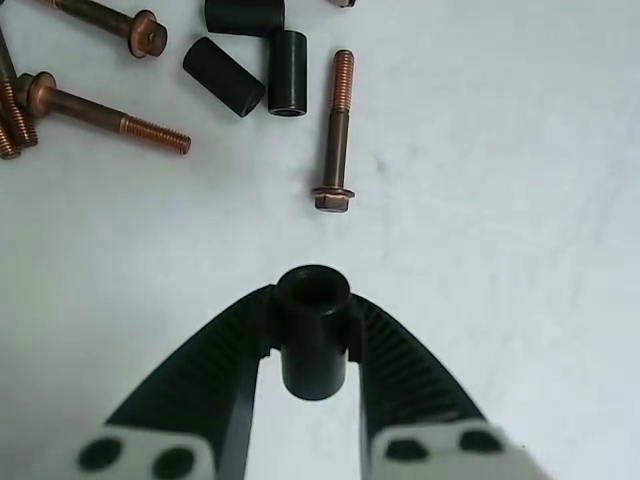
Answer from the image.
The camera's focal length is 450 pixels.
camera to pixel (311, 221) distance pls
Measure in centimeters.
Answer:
21.6
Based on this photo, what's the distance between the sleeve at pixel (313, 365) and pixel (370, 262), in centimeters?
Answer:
10.0
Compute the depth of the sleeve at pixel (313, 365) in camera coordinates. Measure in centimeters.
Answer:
12.5
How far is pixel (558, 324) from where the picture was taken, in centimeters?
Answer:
22.5
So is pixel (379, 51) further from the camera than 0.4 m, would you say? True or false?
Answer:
false
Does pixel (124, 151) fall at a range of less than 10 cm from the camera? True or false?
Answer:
false
